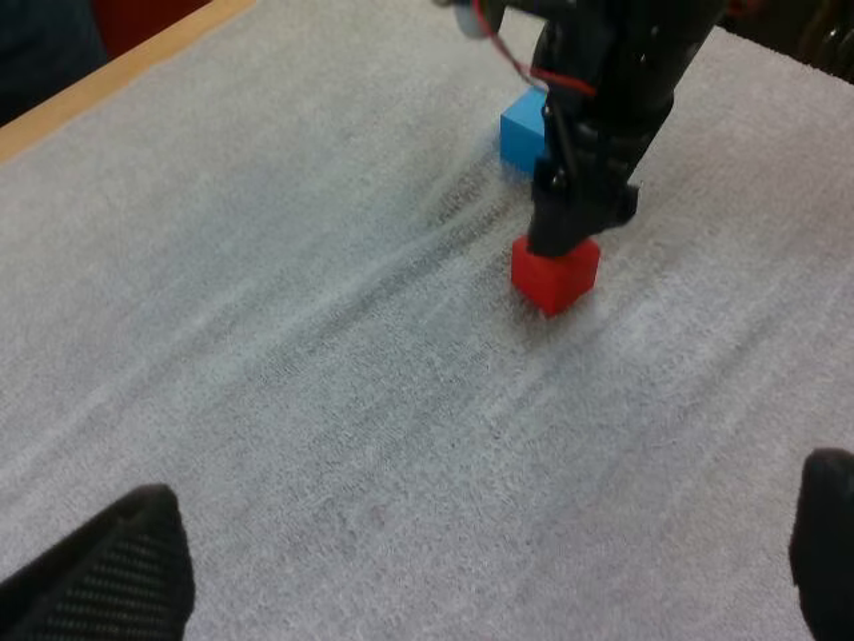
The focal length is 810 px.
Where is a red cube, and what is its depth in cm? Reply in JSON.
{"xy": [554, 275], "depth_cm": 49.0}
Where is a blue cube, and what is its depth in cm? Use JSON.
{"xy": [522, 131], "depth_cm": 57.4}
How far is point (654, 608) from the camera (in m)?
0.410
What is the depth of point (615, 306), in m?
0.521
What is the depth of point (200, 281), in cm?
55.2
